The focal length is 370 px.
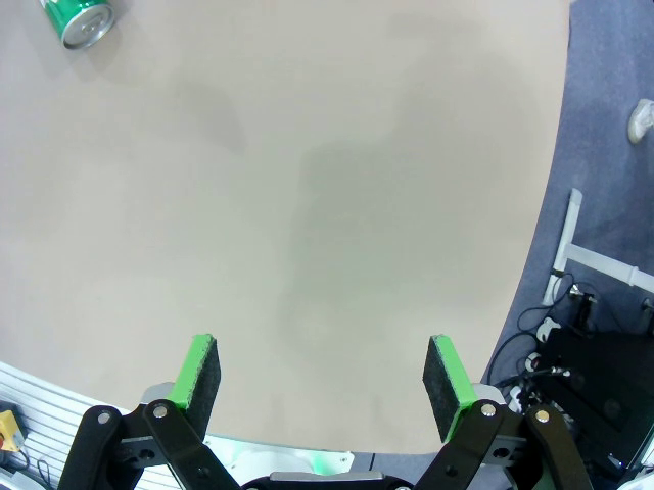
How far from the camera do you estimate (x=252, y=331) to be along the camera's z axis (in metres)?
0.324

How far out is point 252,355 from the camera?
0.330m

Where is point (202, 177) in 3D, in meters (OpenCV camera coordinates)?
(-0.104, -0.062, 0.289)

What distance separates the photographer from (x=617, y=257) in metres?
1.434

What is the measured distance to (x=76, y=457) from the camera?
0.203ft

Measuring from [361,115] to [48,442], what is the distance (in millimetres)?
746

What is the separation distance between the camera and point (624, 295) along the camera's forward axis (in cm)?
148.5

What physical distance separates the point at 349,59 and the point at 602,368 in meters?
1.357

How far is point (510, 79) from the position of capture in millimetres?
302

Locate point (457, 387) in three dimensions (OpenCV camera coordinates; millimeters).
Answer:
(37, 39, 97)

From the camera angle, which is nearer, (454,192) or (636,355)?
(454,192)

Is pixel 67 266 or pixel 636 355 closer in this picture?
pixel 67 266

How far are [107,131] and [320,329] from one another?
262mm

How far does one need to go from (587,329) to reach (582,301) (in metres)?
0.128

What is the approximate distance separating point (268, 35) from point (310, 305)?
239mm

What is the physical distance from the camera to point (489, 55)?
0.295m

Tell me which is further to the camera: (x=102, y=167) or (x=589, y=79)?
(x=589, y=79)

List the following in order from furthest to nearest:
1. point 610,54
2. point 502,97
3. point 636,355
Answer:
point 610,54
point 636,355
point 502,97

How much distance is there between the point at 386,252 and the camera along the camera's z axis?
32.4 cm

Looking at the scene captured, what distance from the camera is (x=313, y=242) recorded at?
0.313m

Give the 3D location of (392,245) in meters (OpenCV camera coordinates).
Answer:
(0.057, -0.006, 0.323)

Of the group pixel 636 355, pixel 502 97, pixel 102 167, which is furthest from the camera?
pixel 636 355

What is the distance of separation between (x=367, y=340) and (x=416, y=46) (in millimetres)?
275
